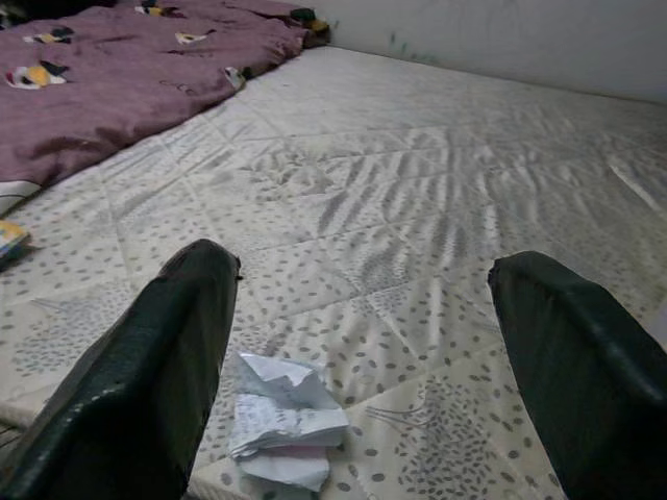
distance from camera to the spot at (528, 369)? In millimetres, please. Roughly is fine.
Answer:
The distance from the camera to the spot at (528, 369) is 86 millimetres.
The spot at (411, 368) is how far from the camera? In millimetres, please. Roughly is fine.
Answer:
The spot at (411, 368) lies at roughly 339 millimetres from the camera.
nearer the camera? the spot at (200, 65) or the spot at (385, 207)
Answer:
Of the spot at (200, 65) and the spot at (385, 207), the one in front from the camera's view is the spot at (385, 207).
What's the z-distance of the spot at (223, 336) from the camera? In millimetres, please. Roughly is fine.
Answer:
The spot at (223, 336) appears at a camera distance of 91 millimetres.
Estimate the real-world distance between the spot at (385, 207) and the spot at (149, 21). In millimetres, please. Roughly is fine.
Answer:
In the real scene, the spot at (385, 207) and the spot at (149, 21) are separated by 980 millimetres, point to point.
